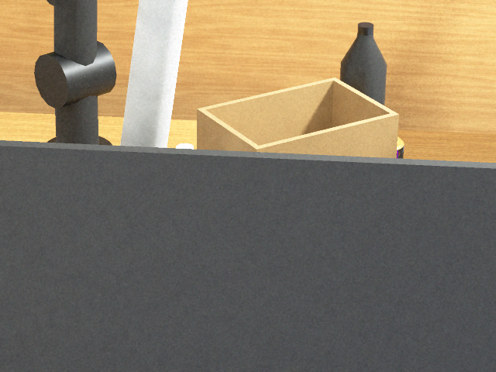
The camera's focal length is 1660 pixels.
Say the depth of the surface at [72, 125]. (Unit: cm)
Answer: approximately 318 cm
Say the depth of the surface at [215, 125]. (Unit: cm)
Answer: approximately 291 cm
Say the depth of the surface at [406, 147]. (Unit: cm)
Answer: approximately 336 cm
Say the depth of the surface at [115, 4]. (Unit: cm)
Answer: approximately 349 cm
